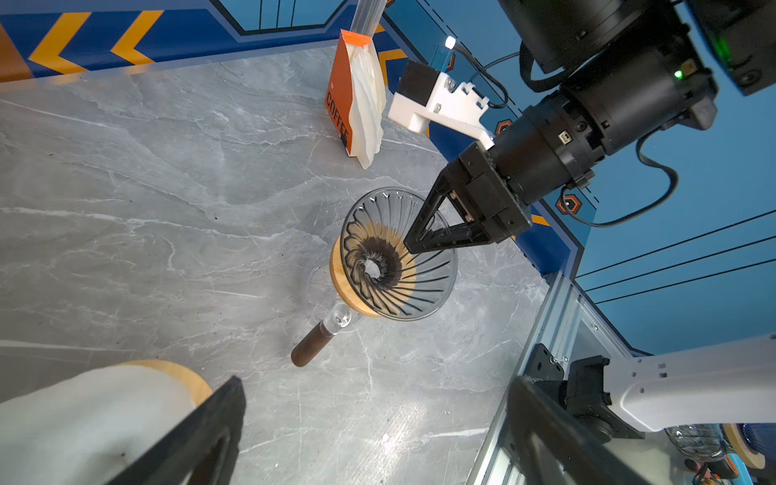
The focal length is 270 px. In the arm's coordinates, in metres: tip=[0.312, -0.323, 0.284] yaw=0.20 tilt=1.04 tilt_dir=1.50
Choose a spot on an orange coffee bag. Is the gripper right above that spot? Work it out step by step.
Orange coffee bag: pixel (357, 96)
Going straight down, the gripper lands at: (274, 400)
Gap right in the picture ≈ 0.044 m
Gap up in the picture ≈ 0.388 m
Picture right, in the arm's axes = (cos(yaw), sin(yaw)) = (cos(0.20), sin(0.20)) = (0.980, 0.199)
Picture up, in the arm's axes = (-sin(yaw), cos(yaw)) = (-0.199, 0.980)
Move = gap right * picture right + gap up * picture up = 0.044 * (0.980, 0.199) + 0.388 * (-0.199, 0.980) = (-0.034, 0.389) m
Goal = tip + move = (0.312, -0.323) + (-0.034, 0.389) = (0.278, 0.066) m
Distance to move = sqrt((-0.034)^2 + 0.389^2) = 0.390 m
Lined up (within 0.02 m)? 0.390 >= 0.02, so no
